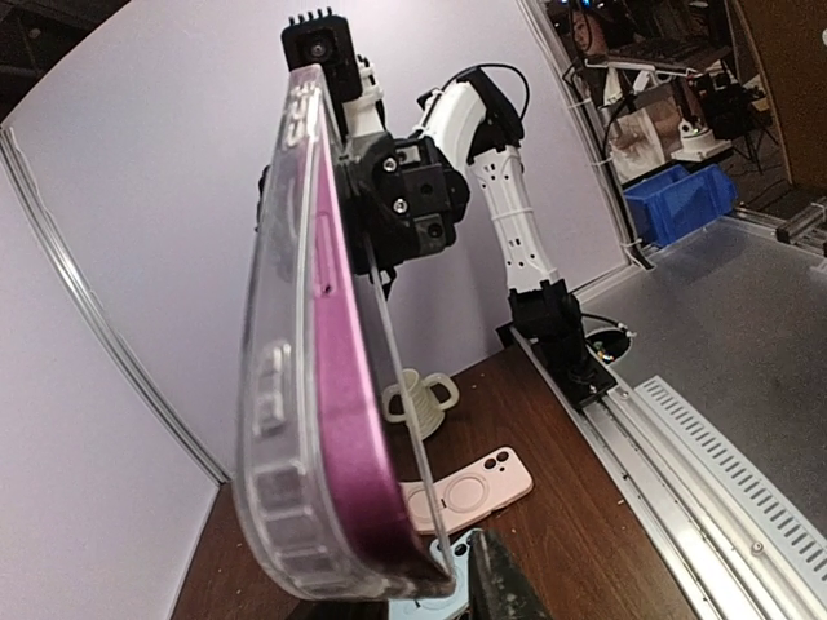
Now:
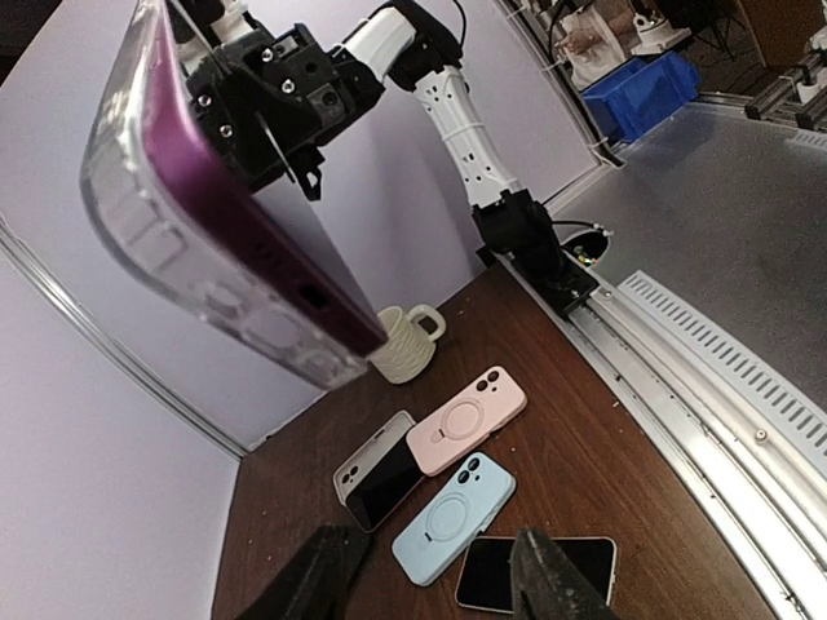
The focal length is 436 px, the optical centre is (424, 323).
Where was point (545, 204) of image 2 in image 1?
[576, 296]
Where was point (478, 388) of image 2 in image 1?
[486, 465]
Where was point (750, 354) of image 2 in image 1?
[755, 470]
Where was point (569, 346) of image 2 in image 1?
[580, 439]
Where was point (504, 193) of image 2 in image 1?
[544, 283]
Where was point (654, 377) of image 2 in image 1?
[661, 481]
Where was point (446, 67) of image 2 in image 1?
[507, 147]
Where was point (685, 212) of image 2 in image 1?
[708, 325]
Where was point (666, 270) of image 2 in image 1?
[683, 379]
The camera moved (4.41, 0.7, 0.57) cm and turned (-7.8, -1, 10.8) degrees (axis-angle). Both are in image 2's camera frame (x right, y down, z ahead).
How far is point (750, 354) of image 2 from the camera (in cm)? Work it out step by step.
Same point in image 1: (755, 470)
Lens distortion: too large to triangulate
Depth ≈ 32.6 cm
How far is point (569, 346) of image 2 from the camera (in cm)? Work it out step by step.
Same point in image 1: (580, 439)
Lens distortion: too large to triangulate
Depth ≈ 50.3 cm
